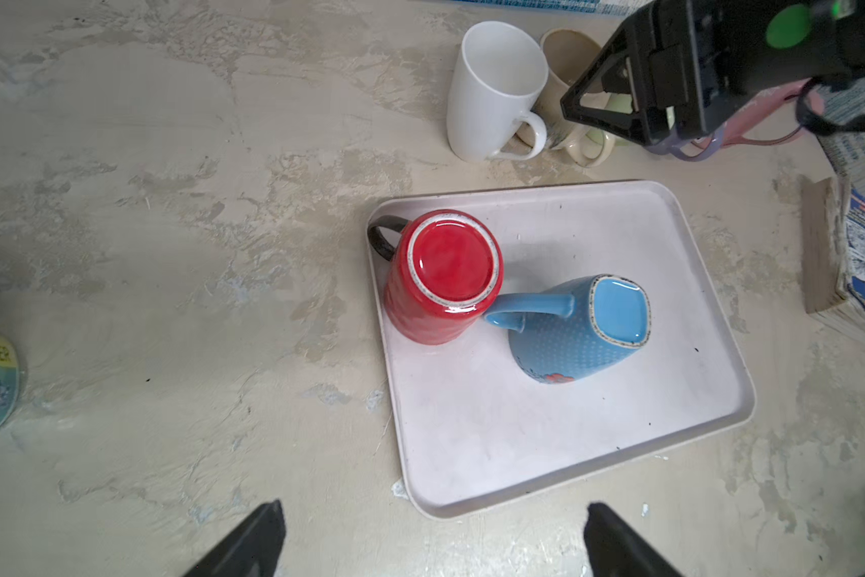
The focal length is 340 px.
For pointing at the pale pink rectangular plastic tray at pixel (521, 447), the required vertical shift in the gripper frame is down.
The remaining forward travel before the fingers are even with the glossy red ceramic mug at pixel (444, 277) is 150 millimeters.
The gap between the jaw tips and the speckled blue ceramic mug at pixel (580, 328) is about 182 millimeters.
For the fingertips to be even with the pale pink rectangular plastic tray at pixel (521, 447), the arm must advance 148 millimeters.
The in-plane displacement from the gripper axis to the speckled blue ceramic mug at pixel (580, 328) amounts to 102 millimeters right and 42 millimeters down.
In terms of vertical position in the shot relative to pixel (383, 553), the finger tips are further up.
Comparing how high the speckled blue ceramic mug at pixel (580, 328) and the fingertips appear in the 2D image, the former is higher.
